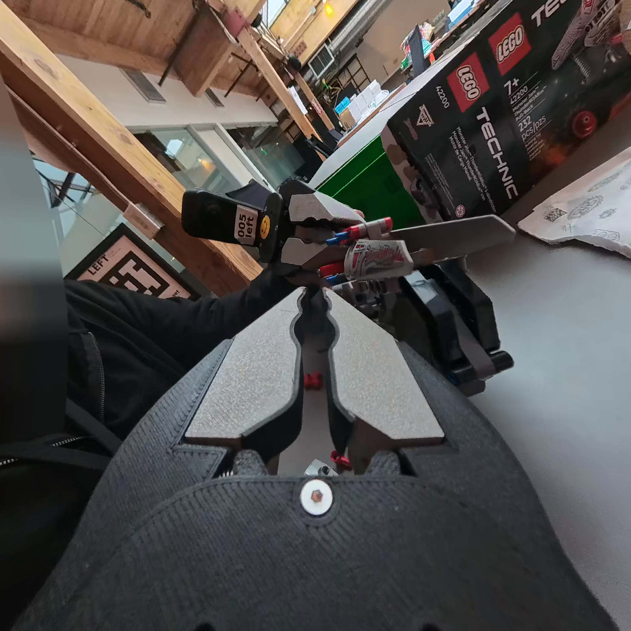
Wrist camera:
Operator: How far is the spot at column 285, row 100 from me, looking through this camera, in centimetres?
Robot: 447.4
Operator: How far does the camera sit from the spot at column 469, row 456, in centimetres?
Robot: 6.1
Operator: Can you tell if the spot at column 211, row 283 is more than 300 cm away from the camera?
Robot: No.
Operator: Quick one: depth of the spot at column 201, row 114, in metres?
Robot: 4.522
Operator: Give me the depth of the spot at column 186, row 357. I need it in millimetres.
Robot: 471
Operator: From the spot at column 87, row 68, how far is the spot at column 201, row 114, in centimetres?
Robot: 182.7
